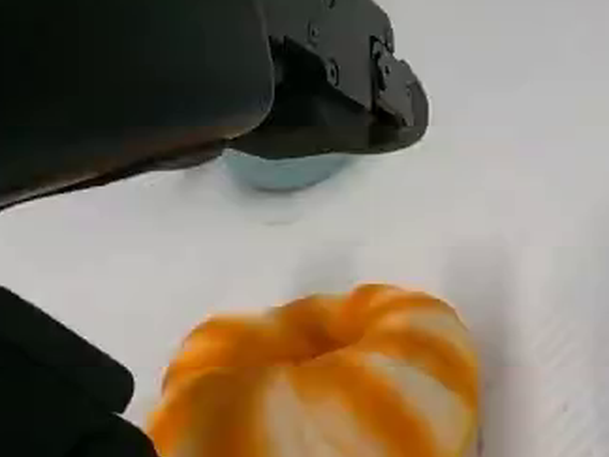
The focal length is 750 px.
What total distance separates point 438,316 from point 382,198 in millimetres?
93

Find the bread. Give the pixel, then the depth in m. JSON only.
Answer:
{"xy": [322, 422], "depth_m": 0.187}

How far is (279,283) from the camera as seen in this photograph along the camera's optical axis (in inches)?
11.59

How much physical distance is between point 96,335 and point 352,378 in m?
0.160

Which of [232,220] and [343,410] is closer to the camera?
[343,410]

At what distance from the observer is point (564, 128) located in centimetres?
29.2

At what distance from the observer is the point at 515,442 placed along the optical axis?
21.4cm

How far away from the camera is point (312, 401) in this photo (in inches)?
7.43

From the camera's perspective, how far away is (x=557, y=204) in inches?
10.58

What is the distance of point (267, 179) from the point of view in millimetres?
329

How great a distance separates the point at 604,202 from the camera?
26.1 cm

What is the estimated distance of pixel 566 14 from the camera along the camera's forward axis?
13.32 inches

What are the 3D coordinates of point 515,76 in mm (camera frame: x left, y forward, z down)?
(-89, 323, -64)

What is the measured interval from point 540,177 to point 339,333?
10.5 cm

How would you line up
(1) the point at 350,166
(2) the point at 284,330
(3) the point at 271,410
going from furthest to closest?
1. (1) the point at 350,166
2. (2) the point at 284,330
3. (3) the point at 271,410

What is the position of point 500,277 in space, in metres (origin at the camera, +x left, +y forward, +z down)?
(-0.067, 0.257, 0.017)

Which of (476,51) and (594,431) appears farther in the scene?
(476,51)

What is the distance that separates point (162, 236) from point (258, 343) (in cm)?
13.1
